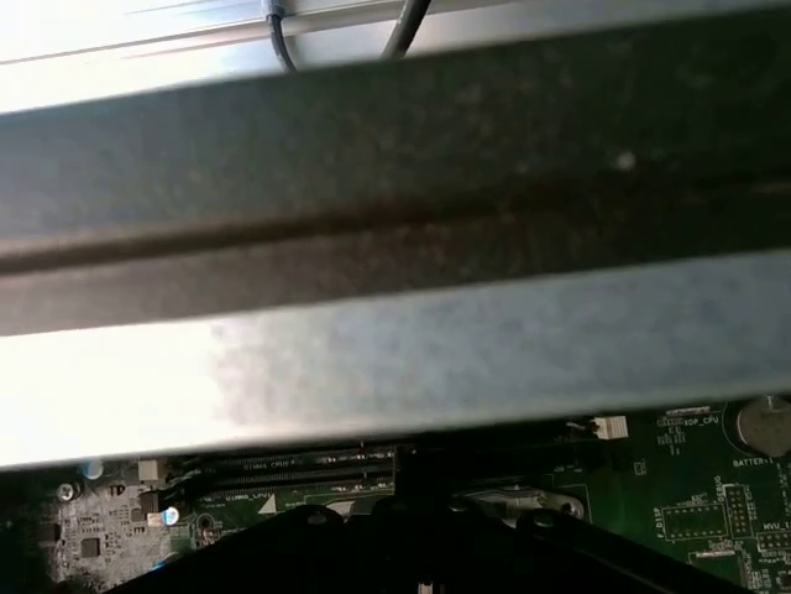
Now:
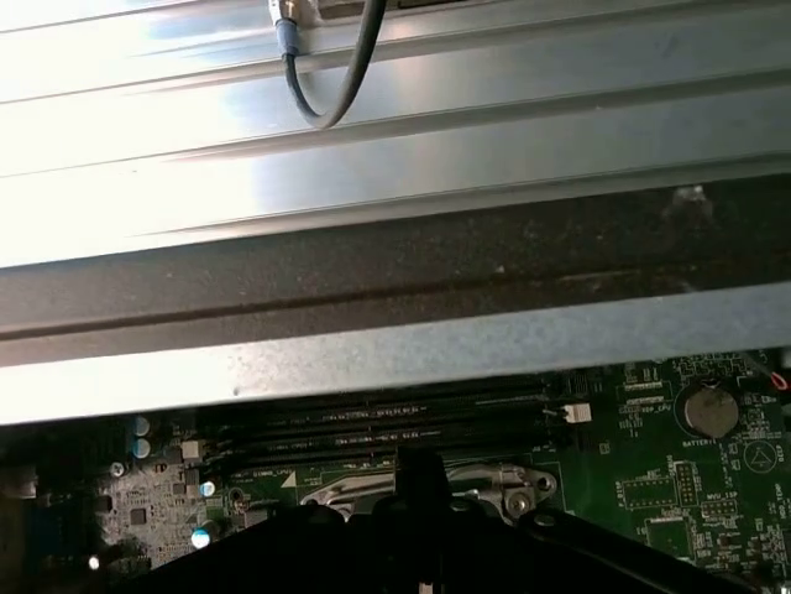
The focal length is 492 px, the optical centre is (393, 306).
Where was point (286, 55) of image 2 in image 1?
[271, 16]
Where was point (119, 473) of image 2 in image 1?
[68, 496]
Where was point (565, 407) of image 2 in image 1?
[595, 420]
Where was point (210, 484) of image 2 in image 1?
[173, 510]
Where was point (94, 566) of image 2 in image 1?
out of view
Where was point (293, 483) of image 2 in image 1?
[273, 508]
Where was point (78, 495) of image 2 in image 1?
[20, 523]
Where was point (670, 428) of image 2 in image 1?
[718, 445]
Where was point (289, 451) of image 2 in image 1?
[268, 470]
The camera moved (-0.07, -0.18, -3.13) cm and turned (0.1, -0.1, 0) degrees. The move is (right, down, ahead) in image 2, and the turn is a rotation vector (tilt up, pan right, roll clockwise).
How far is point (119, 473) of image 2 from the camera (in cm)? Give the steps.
Same point in image 1: (68, 496)
Lens distortion: small
Corrected for the turn = (68, 496) rotated by (-0.1, 0.1, 0) degrees = (69, 497)
Disparity in x = 69 - 119 = -50 px
Pixels from centre = 69 - 393 = -324 px
Depth = (focal length * move right - pixels from centre * move ahead) / disparity = (492 * (-0.07) - (-324) * (-3.13)) / (-50) = (-34.44 - 1014.12) / (-50) = -1048.56 / (-50) = 21.0 cm
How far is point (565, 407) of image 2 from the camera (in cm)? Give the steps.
Same point in image 1: (595, 420)
Lens distortion: small
Corrected for the turn = (595, 420) rotated by (-0.1, 0.1, 0) degrees = (596, 421)
Disparity in x = 596 - 565 = 31 px
Pixels from centre = 596 - 393 = 203 px
Depth = (focal length * move right - pixels from centre * move ahead) / disparity = (492 * (-0.07) - 203 * (-3.13)) / 31 = (-34.44 - (-635.39)) / 31 = 600.95 / 31 = 19.4 cm
